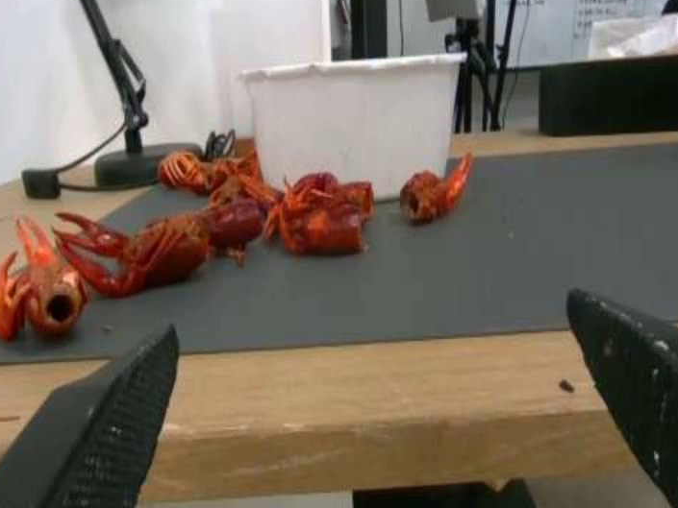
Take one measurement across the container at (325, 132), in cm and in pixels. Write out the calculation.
True span ≈ 17.7 cm
Edge pixels: (255, 137), (451, 124)
Apparent span = √((451 - 255)² + (137 - 124)²) = 196 px
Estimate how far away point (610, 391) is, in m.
0.102
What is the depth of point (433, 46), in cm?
245.3
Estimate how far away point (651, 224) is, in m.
0.315
